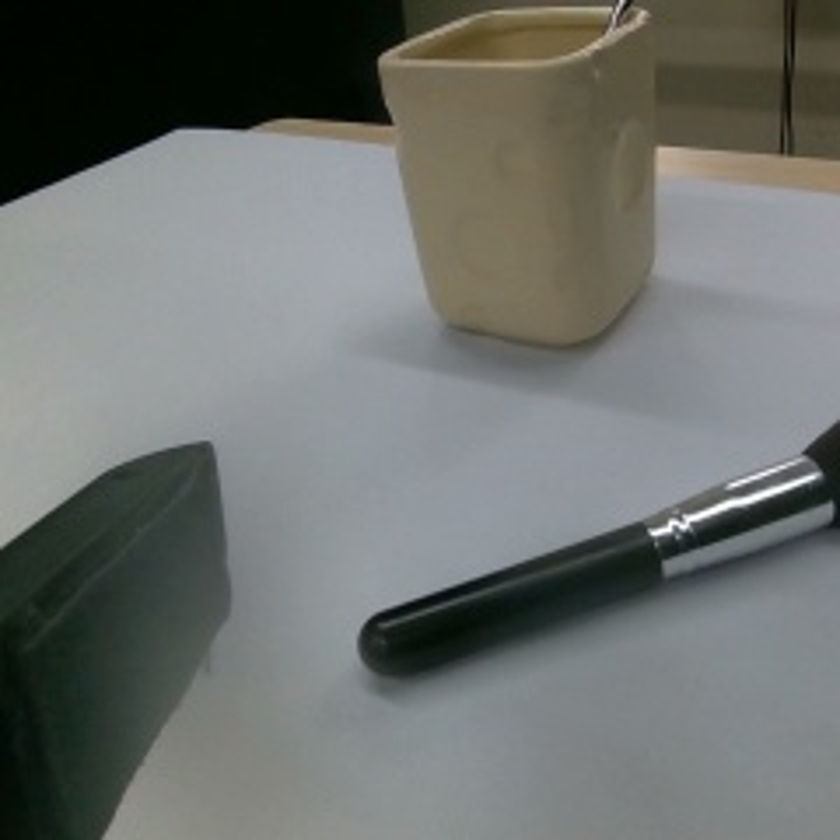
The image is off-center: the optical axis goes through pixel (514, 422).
Using the camera axes x right, y down, z forward, what are the x, y, z coordinates of the cup in m? (0.002, -0.101, 0.238)
I need the 3D location of the silver ferrule in the camera's coordinate frame (x right, y down, z forward). What is it in m? (0.066, 0.024, 0.203)
